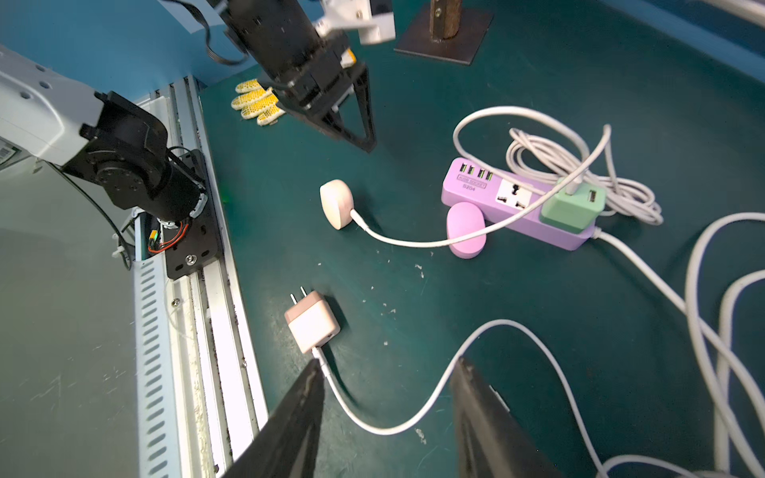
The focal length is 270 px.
how far in front of the tool tip is the green adapter, along the approach
Report lengths in m. Answer in a sentence.
The approach depth from the fingertips to the green adapter is about 0.169 m.
How far would my fingertips travel in a straight line to get to the purple oval case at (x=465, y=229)? Report lengths in m. Answer in a sentence.
The purple oval case lies roughly 0.231 m from the fingertips.
Is the gripper going to be short of the pink wall plug even after moving 0.2 m in the direction it points?
no
What's the fingertip-to-target distance if the target is the purple power strip? Report lengths in m. Reply in plain English.
Distance from the fingertips to the purple power strip: 0.264 m.
what's the side-to-side gap from the fingers to the pink wall plug
Report lengths in m. Answer in a sentence.
Measured left/right from the fingertips, the pink wall plug sits 0.075 m left.
I need to center on the green adapter. Shift left or right? Answer in a sentence.
Horizontally, the green adapter is offset from the gripper to the right.
